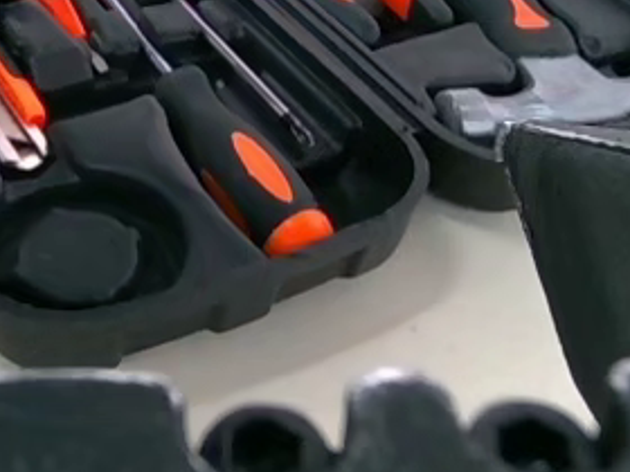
The spot at pixel (487, 255) sits 29 cm from the camera.
The spot at pixel (14, 416) and the spot at pixel (214, 212) sit about 20 cm from each other.
Looking through the camera, the spot at pixel (214, 212) is about 25 cm away.
Along the optical axis, the spot at pixel (367, 120) is offset behind the spot at pixel (361, 439) by 23 cm.
